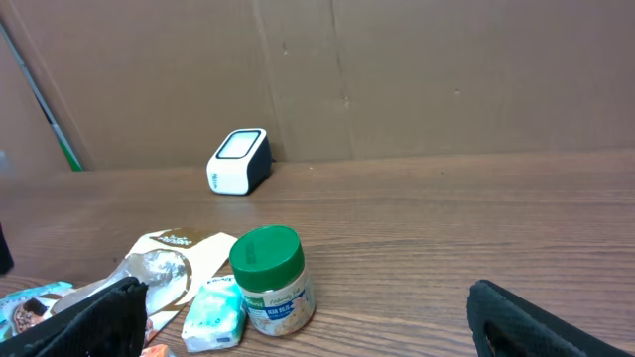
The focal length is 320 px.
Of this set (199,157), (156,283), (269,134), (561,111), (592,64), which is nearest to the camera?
(156,283)

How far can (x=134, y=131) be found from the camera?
0.81m

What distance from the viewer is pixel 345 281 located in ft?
1.15

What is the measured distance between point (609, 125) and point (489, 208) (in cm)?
26.9

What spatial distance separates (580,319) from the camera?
0.869 ft

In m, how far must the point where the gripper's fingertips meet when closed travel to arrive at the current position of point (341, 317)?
0.24

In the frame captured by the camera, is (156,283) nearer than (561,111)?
Yes

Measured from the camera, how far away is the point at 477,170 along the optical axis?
1.712 feet

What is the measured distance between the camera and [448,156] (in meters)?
0.59

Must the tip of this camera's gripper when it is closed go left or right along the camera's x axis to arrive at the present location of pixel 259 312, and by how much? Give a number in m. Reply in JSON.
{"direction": "left", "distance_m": 0.049}

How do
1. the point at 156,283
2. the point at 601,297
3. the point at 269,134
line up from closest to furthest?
the point at 601,297
the point at 156,283
the point at 269,134

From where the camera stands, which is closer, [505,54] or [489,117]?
[505,54]

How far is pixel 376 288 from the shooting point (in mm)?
336

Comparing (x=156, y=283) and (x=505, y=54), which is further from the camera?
(x=505, y=54)

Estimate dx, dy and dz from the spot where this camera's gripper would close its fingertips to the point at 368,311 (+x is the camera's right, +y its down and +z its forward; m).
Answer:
(0.052, 0.095, 0.215)

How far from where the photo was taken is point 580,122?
0.51m

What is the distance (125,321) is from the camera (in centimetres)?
8.5

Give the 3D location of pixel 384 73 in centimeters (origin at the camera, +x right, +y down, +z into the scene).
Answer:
(12.2, -18.1, 56.1)

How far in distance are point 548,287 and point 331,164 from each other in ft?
1.36

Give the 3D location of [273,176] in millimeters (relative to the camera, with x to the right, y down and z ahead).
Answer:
(-82, -2, 645)

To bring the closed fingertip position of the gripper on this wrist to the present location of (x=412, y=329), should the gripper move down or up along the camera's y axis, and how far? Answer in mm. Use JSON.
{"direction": "down", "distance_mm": 101}

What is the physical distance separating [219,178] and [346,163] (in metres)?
0.24

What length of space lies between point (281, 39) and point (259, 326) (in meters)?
0.49

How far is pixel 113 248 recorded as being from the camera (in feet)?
1.63

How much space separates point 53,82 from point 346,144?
78.8cm

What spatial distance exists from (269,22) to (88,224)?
49.8cm

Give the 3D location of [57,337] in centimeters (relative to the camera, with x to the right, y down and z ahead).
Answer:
(-5.1, 3.2, 6.3)
